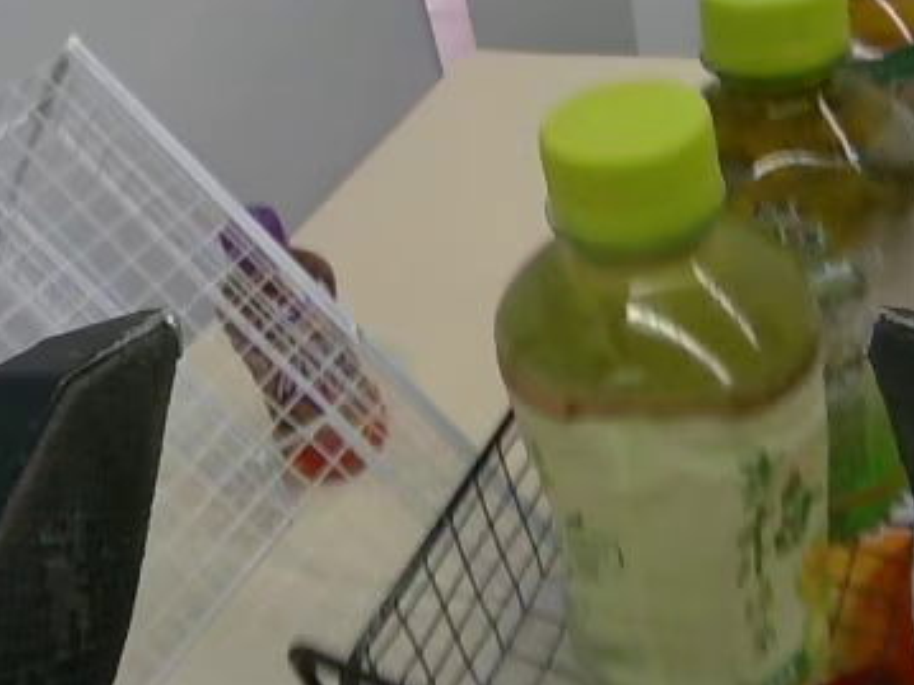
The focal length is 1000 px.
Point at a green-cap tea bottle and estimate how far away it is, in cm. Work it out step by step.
Location: (658, 332)
Edge pixels: (530, 449), (818, 373)
Size in the image = sqrt((818 - 530)^2 + (449 - 373)^2) = 298 px
Actual size: about 6.3 cm
Depth = focal length * actual size / size in the image = 1000 * 6.3 / 298 = 21.1 cm
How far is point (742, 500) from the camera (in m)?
0.20
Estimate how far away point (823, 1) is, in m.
0.22
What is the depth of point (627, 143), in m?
0.19
